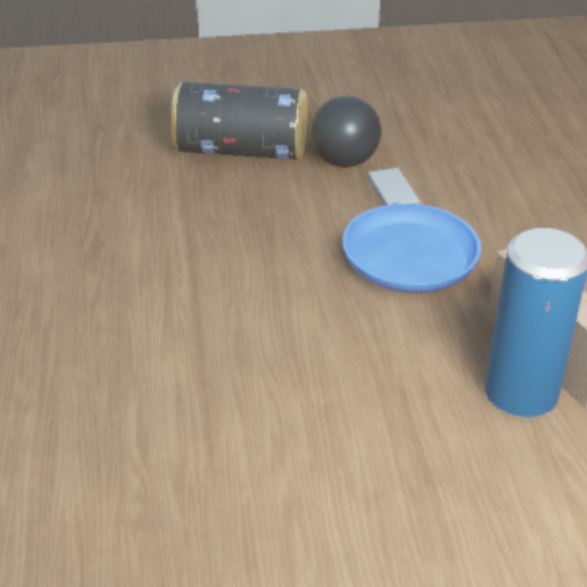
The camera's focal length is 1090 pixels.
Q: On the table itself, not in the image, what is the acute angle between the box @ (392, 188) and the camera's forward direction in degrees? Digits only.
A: 16
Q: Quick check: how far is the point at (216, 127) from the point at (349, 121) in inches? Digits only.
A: 5
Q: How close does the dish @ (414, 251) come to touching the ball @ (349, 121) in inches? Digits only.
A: 3
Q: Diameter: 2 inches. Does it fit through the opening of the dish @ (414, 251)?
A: yes
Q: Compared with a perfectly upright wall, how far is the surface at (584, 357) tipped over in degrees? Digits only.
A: 0
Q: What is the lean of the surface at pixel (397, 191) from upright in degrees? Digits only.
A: 90
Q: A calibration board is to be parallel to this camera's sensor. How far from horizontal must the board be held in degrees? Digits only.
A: 51
